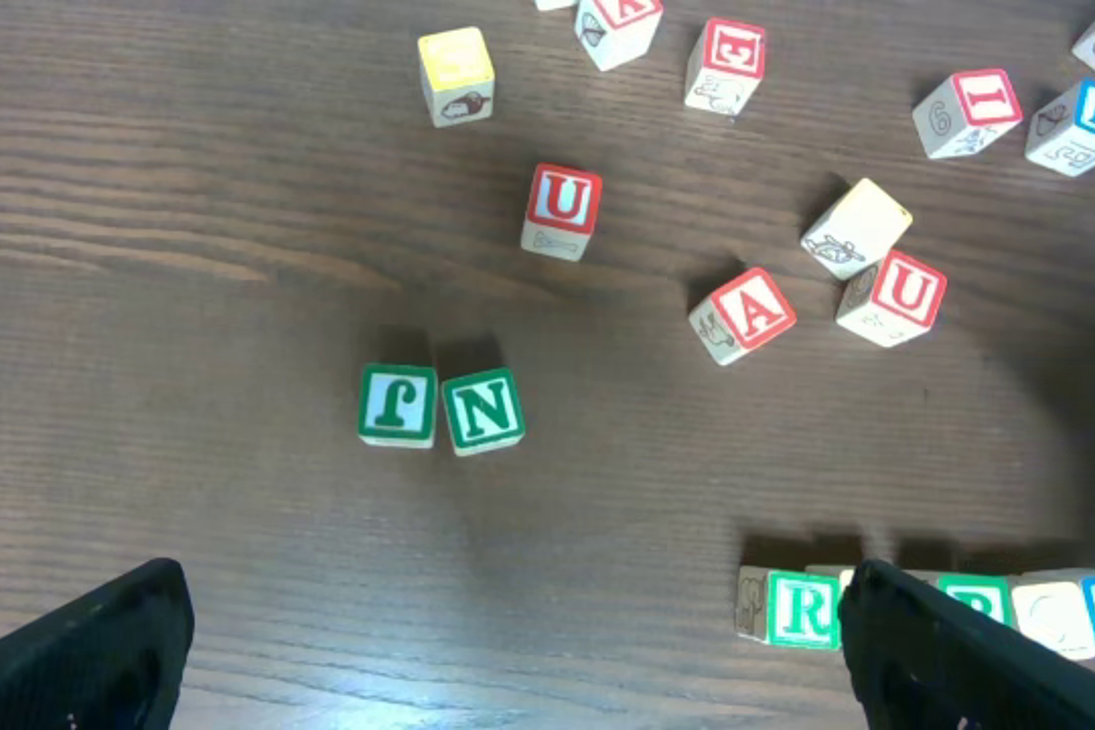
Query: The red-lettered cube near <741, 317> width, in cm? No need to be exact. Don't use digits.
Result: four centimetres
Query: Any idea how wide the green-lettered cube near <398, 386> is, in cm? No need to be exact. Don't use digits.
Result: three centimetres
